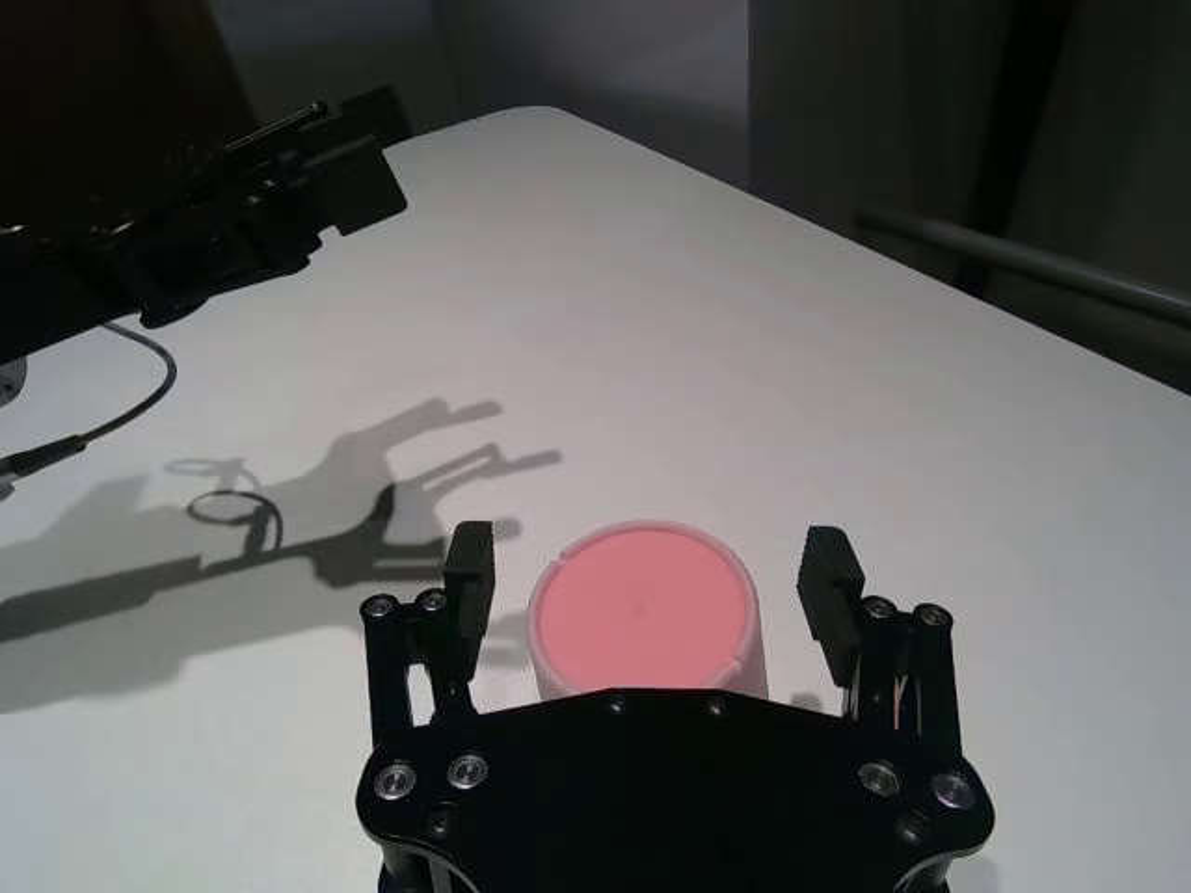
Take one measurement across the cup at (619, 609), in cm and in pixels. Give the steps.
True size ≈ 5.2 cm
Opposite edges: (529, 610), (758, 608)
Apparent size = √((758 - 529)² + (610 - 608)²) = 229 px
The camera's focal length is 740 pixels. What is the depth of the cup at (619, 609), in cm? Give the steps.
Depth = focal length · true size / apparent size = 740 · 5.2 / 229 = 16.8 cm
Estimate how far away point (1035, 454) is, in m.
0.295
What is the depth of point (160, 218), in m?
0.182
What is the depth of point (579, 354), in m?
0.385
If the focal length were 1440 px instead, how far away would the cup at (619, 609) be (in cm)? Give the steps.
Depth = focal length · true size / apparent size = 1440 · 5.2 / 229 = 32.7 cm
